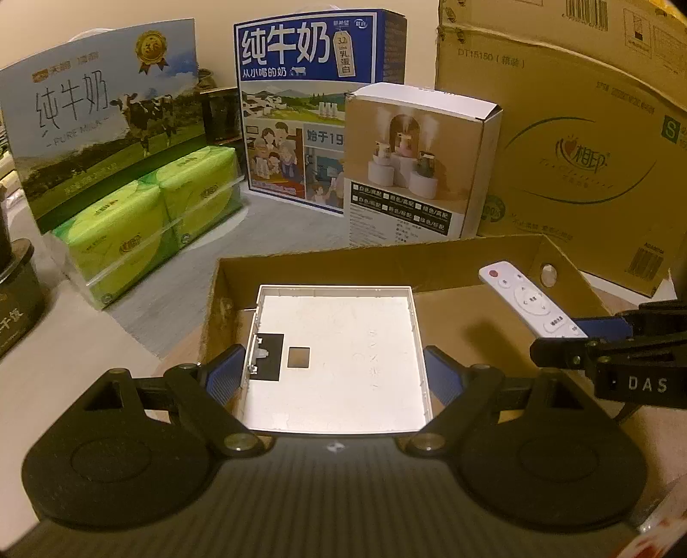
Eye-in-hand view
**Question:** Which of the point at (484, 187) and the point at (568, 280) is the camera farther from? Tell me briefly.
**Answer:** Probably the point at (484, 187).

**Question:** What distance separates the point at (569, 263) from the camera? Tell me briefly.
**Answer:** It's about 260 millimetres away.

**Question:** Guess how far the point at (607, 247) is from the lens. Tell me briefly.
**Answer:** Roughly 312 millimetres from the viewpoint.

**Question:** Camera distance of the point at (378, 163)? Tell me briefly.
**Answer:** Depth: 291 millimetres.

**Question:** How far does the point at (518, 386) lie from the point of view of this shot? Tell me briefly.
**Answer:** It's about 80 millimetres away.

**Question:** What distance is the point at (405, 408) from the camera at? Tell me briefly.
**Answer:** It's about 133 millimetres away.

